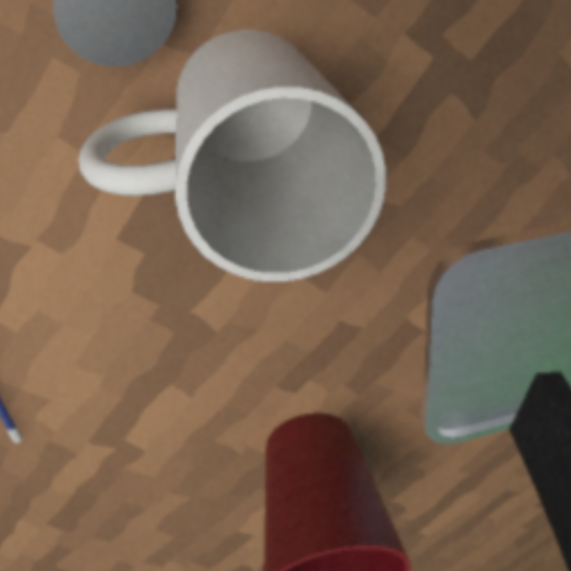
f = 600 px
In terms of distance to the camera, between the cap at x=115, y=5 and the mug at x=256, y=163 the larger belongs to the mug.
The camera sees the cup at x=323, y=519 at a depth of 30.7 cm.
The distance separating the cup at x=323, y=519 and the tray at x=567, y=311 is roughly 20.8 cm.
